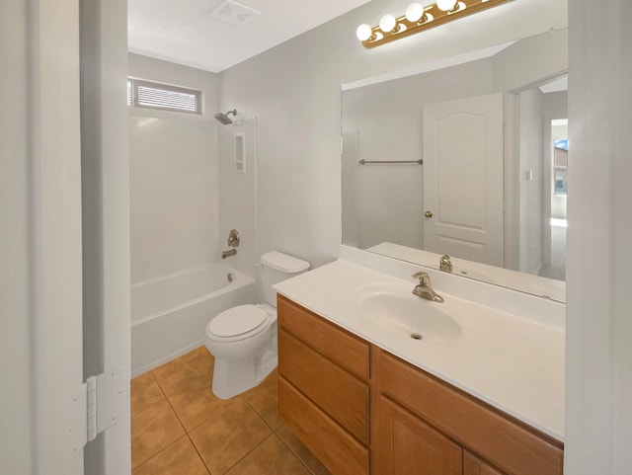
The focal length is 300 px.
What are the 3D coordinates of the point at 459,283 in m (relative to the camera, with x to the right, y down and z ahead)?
(0.68, 0.22, 1.40)

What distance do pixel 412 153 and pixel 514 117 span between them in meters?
0.46

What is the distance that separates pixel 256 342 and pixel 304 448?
0.66 meters

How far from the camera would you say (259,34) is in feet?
6.70

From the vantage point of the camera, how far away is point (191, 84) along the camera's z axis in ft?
9.19

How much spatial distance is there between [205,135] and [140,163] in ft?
2.27

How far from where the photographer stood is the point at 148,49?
2.39 m

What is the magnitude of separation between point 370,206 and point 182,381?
70.0 inches

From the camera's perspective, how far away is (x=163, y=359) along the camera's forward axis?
2.29m

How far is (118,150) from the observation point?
465mm

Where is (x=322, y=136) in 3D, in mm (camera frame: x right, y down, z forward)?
(42, -664, 1954)

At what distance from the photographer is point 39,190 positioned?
35 centimetres

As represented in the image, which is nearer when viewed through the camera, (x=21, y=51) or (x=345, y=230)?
(x=21, y=51)

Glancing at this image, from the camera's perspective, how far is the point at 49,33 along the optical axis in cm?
35

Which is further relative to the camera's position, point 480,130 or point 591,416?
point 480,130

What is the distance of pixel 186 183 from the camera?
115 inches

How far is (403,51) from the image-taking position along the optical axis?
1532mm

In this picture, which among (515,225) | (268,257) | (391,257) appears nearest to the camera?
(515,225)

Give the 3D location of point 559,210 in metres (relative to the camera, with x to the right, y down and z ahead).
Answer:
(0.96, -0.11, 1.17)

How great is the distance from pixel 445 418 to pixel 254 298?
2091 mm

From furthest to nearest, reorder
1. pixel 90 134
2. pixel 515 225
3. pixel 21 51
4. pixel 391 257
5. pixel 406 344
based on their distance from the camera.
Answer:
pixel 391 257 → pixel 515 225 → pixel 406 344 → pixel 90 134 → pixel 21 51

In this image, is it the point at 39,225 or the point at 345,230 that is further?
the point at 345,230

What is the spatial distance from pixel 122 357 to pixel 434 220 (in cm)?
140
